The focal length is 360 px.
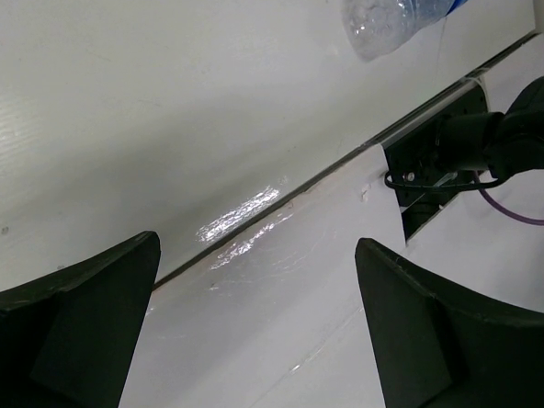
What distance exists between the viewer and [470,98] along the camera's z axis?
44.7 cm

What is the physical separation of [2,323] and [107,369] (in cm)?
5.0

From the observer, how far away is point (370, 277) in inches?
5.03

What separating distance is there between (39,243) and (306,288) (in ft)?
0.722

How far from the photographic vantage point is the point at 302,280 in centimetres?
33.7

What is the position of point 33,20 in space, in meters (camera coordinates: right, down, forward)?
(-0.140, -0.107, 0.208)

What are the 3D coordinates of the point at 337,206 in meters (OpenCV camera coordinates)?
(0.063, 0.002, 0.350)

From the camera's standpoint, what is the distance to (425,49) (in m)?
0.407

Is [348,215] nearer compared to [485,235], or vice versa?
[348,215]

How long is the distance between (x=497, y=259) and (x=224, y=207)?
0.476 meters

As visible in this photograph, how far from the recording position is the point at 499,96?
49.5cm

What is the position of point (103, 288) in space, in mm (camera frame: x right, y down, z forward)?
(-48, 24, 102)

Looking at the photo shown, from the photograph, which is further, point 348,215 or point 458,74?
point 458,74

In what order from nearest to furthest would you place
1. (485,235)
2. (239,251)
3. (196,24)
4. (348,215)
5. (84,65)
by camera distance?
1. (84,65)
2. (196,24)
3. (239,251)
4. (348,215)
5. (485,235)

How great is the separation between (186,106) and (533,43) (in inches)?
21.86

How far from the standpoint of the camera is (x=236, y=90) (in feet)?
0.932

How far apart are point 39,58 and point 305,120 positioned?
0.203 meters

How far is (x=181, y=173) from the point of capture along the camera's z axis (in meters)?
0.266

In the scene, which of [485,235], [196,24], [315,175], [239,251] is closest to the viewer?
[196,24]

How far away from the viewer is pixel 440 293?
8.5 cm

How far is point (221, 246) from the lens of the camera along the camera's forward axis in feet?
0.946

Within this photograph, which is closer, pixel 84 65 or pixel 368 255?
pixel 368 255

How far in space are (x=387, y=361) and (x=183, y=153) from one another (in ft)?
0.670
